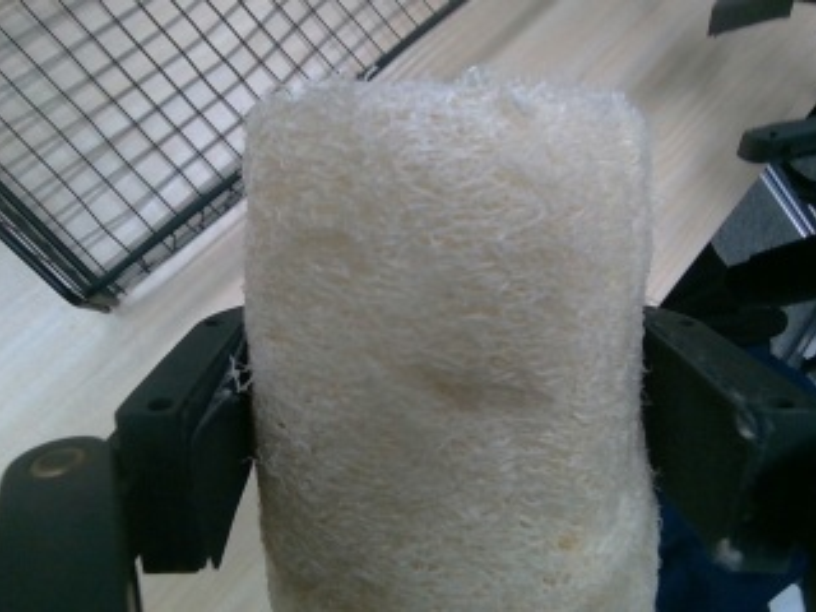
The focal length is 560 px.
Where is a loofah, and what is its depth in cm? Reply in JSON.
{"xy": [447, 197], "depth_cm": 6.4}
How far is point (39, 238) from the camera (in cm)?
22.0
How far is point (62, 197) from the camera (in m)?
0.227
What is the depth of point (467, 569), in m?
0.072
